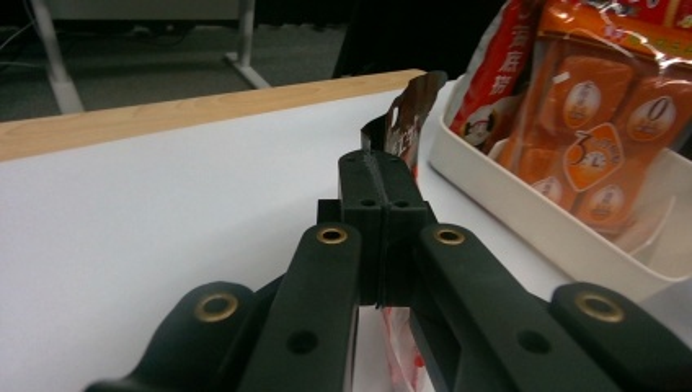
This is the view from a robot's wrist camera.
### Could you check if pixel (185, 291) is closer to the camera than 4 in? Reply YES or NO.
NO

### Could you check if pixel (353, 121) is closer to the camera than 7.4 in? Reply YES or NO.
NO

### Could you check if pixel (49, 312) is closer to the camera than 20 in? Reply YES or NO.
YES

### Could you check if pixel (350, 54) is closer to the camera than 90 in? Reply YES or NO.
YES

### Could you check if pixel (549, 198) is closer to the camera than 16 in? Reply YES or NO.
YES

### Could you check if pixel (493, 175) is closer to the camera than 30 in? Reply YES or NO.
YES

